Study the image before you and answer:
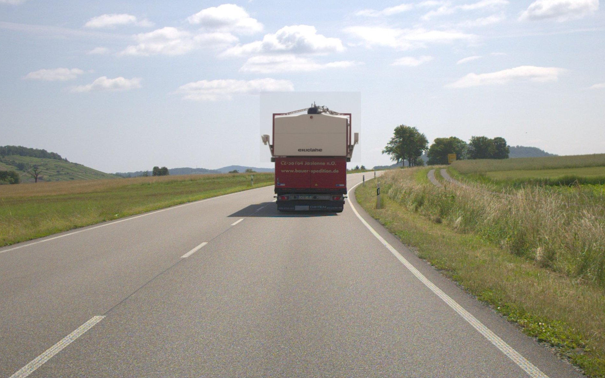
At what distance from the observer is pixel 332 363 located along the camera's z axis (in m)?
8.78

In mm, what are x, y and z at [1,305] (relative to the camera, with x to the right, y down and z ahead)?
(-3403, 1315, 12480)

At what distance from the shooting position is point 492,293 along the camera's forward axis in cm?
1389

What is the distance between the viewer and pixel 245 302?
510 inches

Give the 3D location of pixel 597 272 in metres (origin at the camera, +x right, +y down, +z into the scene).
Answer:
(4.17, 1.17, 15.64)

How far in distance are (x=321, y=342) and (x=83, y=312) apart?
10.6 feet

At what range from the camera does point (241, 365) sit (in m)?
8.62

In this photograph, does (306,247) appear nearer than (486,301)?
No

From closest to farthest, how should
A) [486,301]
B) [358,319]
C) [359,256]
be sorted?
[358,319] → [486,301] → [359,256]

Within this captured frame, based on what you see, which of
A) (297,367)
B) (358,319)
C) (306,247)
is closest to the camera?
(297,367)

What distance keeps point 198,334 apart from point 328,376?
227 centimetres

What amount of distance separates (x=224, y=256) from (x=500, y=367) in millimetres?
11491

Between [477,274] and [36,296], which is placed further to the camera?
[477,274]

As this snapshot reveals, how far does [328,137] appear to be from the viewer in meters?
38.2

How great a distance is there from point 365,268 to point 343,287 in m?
2.98

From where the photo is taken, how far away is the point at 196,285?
14554 millimetres

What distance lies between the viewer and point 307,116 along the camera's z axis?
125 feet

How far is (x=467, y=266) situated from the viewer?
1728 cm

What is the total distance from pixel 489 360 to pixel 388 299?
4271 millimetres

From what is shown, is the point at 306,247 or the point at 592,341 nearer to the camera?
the point at 592,341

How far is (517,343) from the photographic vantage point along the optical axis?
989 cm

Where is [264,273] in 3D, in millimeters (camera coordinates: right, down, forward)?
(-556, 1237, 16339)

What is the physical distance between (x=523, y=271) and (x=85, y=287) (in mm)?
6560
